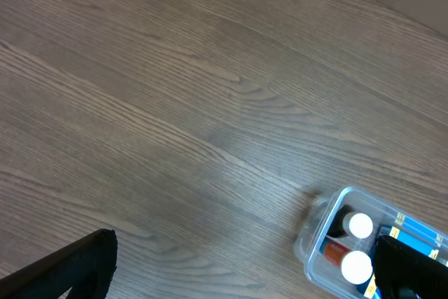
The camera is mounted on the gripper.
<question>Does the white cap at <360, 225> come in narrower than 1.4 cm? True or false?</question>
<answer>False.</answer>
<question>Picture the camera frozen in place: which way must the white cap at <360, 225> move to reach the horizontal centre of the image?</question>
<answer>left</answer>
